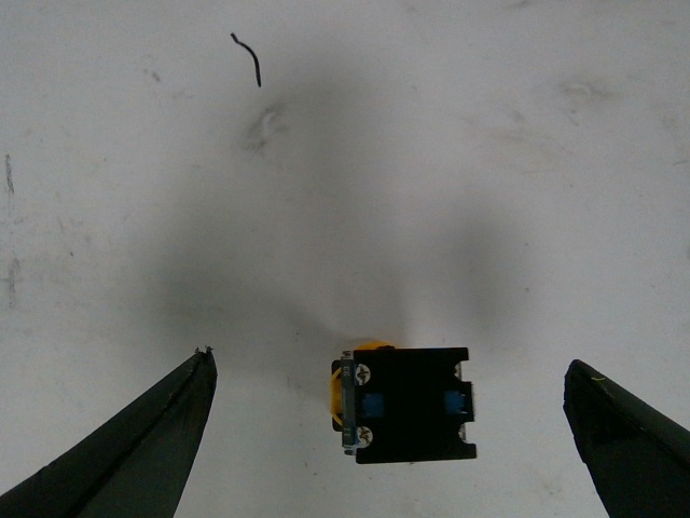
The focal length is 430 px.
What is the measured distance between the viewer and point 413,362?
0.117 metres

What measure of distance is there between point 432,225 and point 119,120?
159 mm

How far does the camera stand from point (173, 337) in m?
0.185

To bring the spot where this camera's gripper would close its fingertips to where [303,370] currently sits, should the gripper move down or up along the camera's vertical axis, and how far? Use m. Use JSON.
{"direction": "down", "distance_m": 0.024}

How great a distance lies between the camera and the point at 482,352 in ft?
0.635

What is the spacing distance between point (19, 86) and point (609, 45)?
0.310 metres

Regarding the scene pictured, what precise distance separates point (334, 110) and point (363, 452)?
0.164 m

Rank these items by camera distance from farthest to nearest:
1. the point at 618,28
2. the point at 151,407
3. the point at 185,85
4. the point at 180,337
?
1. the point at 618,28
2. the point at 185,85
3. the point at 180,337
4. the point at 151,407

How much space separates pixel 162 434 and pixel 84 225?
152 millimetres

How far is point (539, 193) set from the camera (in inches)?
8.43

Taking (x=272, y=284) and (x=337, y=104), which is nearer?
(x=272, y=284)

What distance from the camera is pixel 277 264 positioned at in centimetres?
19.6

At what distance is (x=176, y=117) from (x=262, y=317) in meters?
0.107

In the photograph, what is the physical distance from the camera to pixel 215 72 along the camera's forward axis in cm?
21.5

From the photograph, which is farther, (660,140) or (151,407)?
(660,140)

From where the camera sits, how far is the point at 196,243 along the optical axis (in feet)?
0.640

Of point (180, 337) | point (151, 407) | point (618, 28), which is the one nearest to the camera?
point (151, 407)

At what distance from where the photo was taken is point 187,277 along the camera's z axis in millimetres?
191

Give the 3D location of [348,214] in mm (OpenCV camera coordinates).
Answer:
(1, -24, 204)

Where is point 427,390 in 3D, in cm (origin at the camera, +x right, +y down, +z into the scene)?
(2.2, 3.4, 11.6)

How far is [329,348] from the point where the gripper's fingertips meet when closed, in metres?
0.090

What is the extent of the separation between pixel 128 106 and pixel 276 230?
96 mm

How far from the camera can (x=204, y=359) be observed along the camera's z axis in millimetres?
96

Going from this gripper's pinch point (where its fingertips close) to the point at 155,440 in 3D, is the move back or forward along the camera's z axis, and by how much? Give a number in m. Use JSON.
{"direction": "back", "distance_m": 0.027}

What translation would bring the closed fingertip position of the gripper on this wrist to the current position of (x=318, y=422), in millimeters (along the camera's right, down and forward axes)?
(-20, 45, 80)

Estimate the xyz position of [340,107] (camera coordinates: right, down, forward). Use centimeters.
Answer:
(-0.3, -7.9, 21.6)

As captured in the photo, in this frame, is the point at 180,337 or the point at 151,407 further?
the point at 180,337
